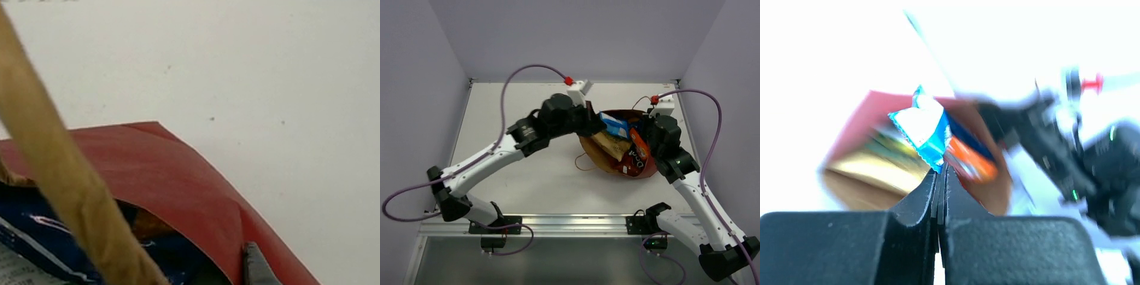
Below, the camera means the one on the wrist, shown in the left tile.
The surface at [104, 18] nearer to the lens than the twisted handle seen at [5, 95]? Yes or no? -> No.
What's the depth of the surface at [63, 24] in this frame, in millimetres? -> 579 mm.
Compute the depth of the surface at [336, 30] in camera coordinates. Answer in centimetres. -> 57.3 cm.
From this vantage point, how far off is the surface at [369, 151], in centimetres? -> 48.4 cm.
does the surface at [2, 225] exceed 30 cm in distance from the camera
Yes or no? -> No.
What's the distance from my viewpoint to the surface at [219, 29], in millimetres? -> 574 mm.
